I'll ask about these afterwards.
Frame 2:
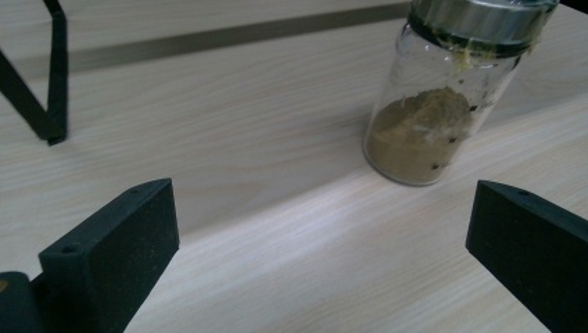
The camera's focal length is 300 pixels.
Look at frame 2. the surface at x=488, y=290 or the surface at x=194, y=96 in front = The surface at x=488, y=290.
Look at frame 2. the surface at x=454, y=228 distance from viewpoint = 0.20m.
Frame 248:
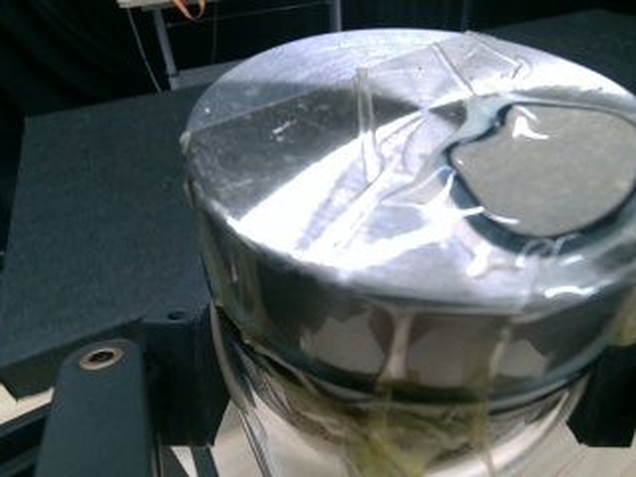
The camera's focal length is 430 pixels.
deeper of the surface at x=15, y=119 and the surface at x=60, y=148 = The surface at x=15, y=119.
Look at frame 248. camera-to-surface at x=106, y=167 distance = 0.21m.
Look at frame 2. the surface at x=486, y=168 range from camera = 0.24m.
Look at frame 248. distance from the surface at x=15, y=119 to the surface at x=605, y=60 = 2.06m.
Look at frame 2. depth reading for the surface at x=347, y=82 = 0.30m.
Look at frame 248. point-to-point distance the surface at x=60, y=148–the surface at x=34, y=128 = 0.04m.
